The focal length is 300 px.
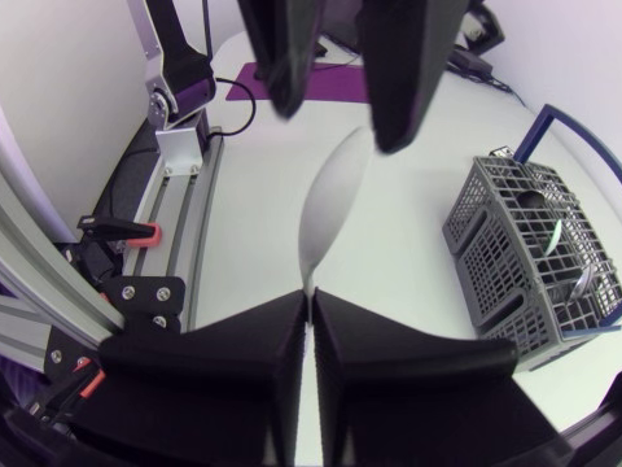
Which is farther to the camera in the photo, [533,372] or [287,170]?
[287,170]

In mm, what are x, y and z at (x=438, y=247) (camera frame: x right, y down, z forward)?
(162, 19, 352)

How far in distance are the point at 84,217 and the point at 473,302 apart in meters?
0.449

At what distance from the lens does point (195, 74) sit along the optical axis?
0.300 m

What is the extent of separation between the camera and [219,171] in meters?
0.422

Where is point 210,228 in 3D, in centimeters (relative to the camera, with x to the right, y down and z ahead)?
(-12.6, -0.5, 35.6)

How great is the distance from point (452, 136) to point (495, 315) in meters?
0.405

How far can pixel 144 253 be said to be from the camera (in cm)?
28.3

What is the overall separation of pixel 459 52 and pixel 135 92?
6.433ft

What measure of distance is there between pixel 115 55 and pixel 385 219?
1.899 meters

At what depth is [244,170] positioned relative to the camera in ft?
1.398

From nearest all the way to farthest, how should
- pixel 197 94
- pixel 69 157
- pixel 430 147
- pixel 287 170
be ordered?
pixel 197 94 < pixel 287 170 < pixel 430 147 < pixel 69 157

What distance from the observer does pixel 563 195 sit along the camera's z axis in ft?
0.838

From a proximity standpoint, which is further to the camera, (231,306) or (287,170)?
(287,170)

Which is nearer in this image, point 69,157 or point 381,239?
point 381,239

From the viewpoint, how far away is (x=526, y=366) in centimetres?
21.0

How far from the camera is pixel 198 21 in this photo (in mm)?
1997

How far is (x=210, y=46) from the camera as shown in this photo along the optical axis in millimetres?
2171

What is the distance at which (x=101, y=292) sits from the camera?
23.4 centimetres

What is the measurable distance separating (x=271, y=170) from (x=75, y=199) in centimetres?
132.4

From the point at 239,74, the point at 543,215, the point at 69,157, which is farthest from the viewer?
the point at 69,157

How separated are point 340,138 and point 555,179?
351 mm

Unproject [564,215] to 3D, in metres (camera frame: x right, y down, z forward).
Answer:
(0.282, -0.015, 0.238)
